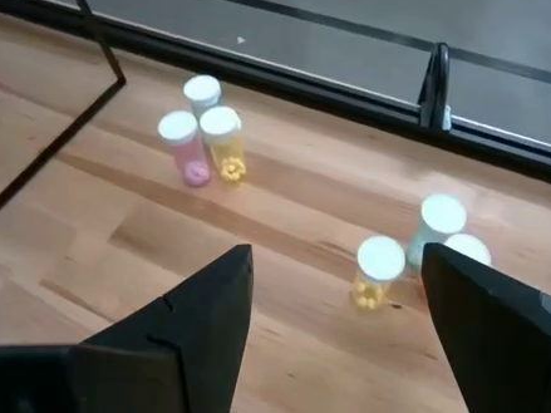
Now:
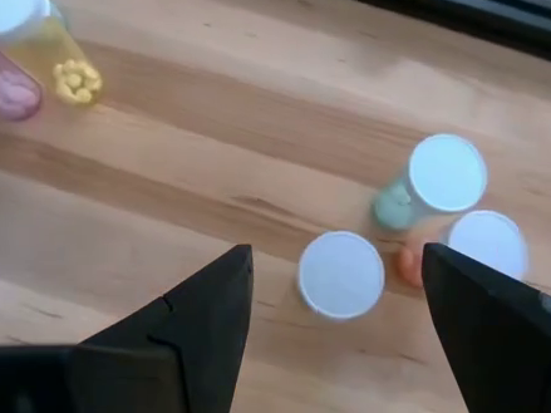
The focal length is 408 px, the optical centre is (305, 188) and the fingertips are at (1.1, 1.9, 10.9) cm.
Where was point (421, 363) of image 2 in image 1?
[437, 360]
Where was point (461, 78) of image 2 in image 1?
[470, 184]
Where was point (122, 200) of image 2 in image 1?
[250, 236]
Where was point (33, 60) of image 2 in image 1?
[218, 154]
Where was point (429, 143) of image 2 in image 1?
[432, 200]
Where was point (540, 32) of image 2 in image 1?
[521, 158]
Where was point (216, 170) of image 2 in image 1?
[310, 225]
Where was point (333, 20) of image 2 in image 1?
[387, 147]
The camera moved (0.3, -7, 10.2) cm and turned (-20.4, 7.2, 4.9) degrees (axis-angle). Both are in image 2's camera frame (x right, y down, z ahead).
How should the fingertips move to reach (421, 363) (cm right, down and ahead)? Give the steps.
In image 1: (437, 360)
Lens distortion: small
With the camera's turn undone = (437, 360) rotated by (20.4, -7.2, -4.9) degrees = (381, 194)
Disparity in y = 194 - 363 = -169 px
Pixels from centre = 194 - 188 = 6 px
Depth = (focal length * move down - pixels from centre * move ahead) / disparity = (408 * (-7) - 6 * 10.2) / (-169) = (-2856 - 61.2) / (-169) = -2917.2 / (-169) = 17.3 cm
Right of the camera = (x - centre x) * depth / focal length = (421 - 305) * 17.3 / 408 = 4.9 cm
Down from the camera = (y - centre y) * depth / focal length = (363 - 188) * 17.3 / 408 = 7.4 cm
From the fingertips = (right, down, depth) - fingertips = (4.9, 7.4, 17.3) - (1.1, 1.9, 10.9) = (3.8, 5.5, 6.4) cm
Would closing now pinch that exact spot? no
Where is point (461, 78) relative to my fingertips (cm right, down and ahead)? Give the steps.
In image 1: (470, 184)
Lens distortion: small
With the camera's turn undone = (470, 184) rotated by (20.4, -7.2, -4.9) degrees = (415, 22)
Disparity in y = 22 - 78 = -56 px
Pixels from centre = 22 - 188 = -166 px
Depth = (focal length * move down - pixels from centre * move ahead) / disparity = (408 * (-7) - (-166) * 10.2) / (-56) = (-2856 - (-1693.2)) / (-56) = -1162.8 / (-56) = 20.8 cm
Right of the camera = (x - centre x) * depth / focal length = (461 - 305) * 20.8 / 408 = 8.0 cm
Down from the camera = (y - centre y) * depth / focal length = (78 - 188) * 20.8 / 408 = -5.6 cm
From the fingertips = (right, down, depth) - fingertips = (8.0, -5.6, 20.8) - (1.1, 1.9, 10.9) = (6.9, -7.5, 9.9) cm
Would closing now pinch that exact spot? no
